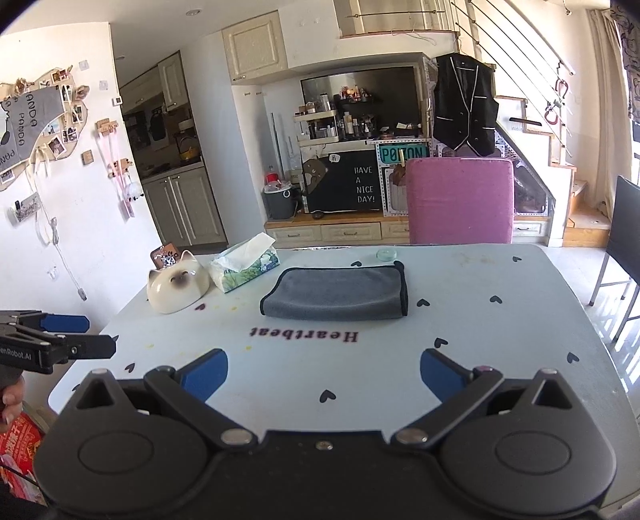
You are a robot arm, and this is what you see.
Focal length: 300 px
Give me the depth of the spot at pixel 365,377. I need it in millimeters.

~457 millimeters

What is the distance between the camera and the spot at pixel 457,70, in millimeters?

~1452 millimeters

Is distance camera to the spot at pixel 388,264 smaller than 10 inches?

nope

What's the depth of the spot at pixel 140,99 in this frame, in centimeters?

~207.7 centimeters

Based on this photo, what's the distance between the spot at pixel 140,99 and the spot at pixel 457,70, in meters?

~2.745 meters

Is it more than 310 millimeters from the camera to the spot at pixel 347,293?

yep

